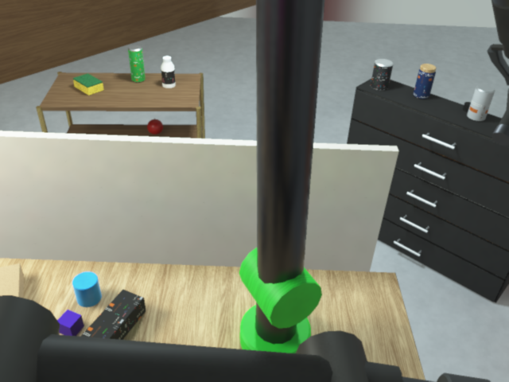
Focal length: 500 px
The estimated distance from the cylinder at pixel (87, 289) to the block at pixel (71, 323) is 6.4 cm.
The estimated distance from the spot at (265, 256) to the spot at (279, 309) is 8.4 cm.
The estimated distance from the spot at (371, 104) to the spot at (130, 305) is 149.1 cm.
The estimated distance from the spot at (455, 335) to the spot at (17, 280) is 164.2 cm.
The depth of the block at pixel (71, 323) is 83.9 cm.
